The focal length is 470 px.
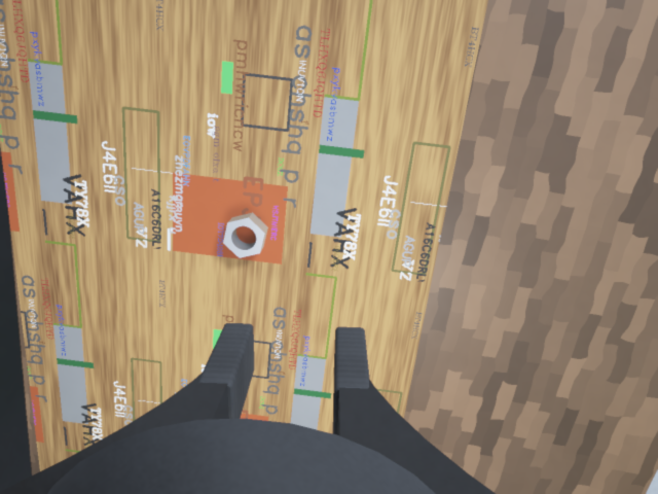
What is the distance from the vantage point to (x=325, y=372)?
0.360 metres

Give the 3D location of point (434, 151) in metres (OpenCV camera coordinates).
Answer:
(0.068, -0.061, 0.301)

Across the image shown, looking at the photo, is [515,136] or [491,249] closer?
[515,136]

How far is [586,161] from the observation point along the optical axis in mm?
298

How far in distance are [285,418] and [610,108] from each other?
1.045 ft

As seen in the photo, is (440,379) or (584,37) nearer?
(584,37)

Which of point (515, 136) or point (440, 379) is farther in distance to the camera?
point (440, 379)

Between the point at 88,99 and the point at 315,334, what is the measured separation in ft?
0.729

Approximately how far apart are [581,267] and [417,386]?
0.481 feet

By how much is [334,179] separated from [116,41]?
16.0 centimetres

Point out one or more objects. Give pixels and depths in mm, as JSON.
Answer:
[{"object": "nut", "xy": [240, 245], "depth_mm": 321}]

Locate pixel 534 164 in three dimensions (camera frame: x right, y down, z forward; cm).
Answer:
(13.2, -5.3, 30.1)

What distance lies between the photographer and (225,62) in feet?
0.950

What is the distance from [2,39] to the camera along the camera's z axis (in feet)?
0.958

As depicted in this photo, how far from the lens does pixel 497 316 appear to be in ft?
1.107

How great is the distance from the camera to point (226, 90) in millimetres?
295

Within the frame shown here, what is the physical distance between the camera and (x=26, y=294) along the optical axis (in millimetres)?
351

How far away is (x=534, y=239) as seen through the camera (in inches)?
12.48
